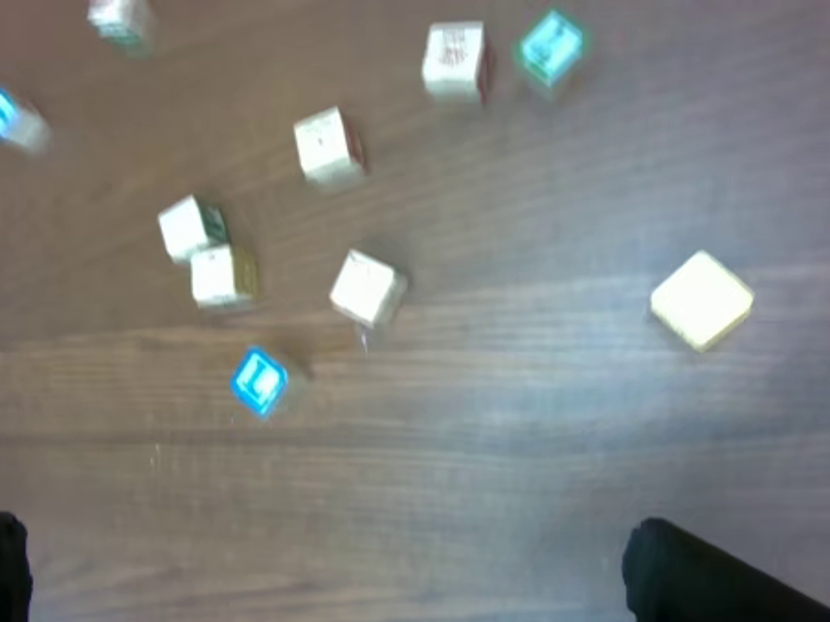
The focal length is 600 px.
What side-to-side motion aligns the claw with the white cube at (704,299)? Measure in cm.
right 16
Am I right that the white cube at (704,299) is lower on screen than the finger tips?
no
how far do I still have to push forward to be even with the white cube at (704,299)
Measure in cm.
17
